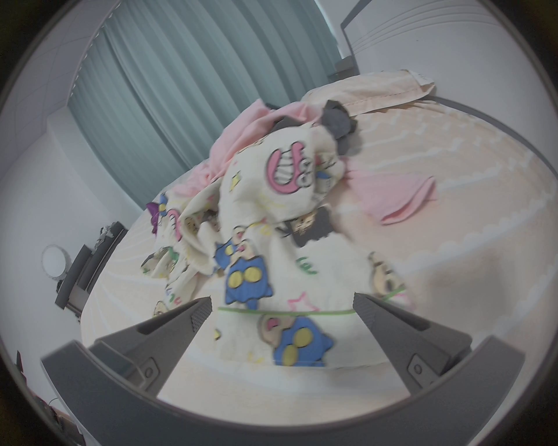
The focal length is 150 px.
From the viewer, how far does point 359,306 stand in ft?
0.26

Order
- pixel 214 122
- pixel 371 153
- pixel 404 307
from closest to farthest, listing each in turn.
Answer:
pixel 404 307 → pixel 371 153 → pixel 214 122

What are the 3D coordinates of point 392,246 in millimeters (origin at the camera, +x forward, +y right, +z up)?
(109, 97, -20)

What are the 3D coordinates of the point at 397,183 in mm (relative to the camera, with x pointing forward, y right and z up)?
(127, 122, 41)

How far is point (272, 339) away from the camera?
0.299 ft

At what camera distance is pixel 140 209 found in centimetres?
203.5

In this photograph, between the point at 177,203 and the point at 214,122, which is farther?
the point at 214,122

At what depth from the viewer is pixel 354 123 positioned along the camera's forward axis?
264 mm

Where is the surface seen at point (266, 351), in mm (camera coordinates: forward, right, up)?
(87, -8, -92)

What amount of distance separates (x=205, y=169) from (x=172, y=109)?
4.883 feet

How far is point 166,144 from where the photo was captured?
1.27m

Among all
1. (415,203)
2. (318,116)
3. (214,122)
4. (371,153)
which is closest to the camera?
(415,203)

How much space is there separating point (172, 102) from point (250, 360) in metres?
1.80

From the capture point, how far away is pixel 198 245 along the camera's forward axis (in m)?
0.16

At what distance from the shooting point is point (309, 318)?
0.313ft

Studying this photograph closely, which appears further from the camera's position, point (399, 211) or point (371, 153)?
point (371, 153)

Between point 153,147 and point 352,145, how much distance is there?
6.624 ft

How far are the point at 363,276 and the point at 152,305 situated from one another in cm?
30.1

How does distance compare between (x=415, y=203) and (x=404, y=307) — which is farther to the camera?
(x=415, y=203)

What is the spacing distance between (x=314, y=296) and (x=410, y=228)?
0.11 m

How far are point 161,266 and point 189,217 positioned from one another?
12.5cm

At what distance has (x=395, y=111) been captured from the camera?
289mm

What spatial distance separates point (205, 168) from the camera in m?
0.29
